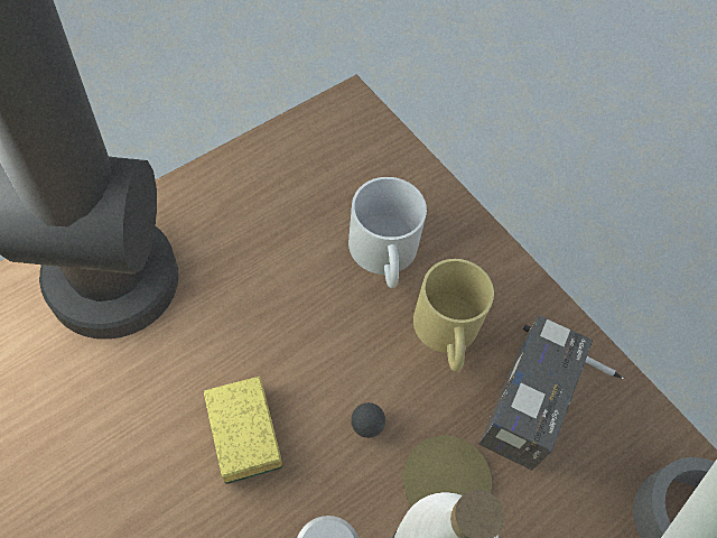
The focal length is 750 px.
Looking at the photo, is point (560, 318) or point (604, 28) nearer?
point (560, 318)

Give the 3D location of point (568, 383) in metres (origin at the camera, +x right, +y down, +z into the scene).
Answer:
(0.207, 0.113, 0.737)

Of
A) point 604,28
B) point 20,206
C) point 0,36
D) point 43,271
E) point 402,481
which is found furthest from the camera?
point 604,28

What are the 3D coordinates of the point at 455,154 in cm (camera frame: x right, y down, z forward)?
(22.9, -27.1, 176.8)

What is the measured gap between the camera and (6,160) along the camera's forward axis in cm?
59.6

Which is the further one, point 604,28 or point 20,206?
point 604,28

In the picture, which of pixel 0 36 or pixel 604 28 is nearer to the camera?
pixel 0 36

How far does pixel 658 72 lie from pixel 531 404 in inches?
58.84

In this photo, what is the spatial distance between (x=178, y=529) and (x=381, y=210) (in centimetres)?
41.6

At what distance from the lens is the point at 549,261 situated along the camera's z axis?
1.639 metres

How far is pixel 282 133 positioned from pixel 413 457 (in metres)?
0.442

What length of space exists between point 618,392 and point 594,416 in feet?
0.136

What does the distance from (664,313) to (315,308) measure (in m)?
1.029

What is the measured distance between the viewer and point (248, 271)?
2.824 feet

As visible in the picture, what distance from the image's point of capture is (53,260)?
0.694 meters

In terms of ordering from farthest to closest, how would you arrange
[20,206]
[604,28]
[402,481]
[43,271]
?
1. [604,28]
2. [43,271]
3. [402,481]
4. [20,206]

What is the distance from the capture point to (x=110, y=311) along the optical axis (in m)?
0.789

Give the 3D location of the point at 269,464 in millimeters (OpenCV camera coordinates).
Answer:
(-87, 190, 728)

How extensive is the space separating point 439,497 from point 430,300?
325mm

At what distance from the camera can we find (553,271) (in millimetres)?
1628

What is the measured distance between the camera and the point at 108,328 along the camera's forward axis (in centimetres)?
78.6

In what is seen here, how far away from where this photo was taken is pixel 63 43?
1.776ft

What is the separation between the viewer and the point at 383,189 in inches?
33.74
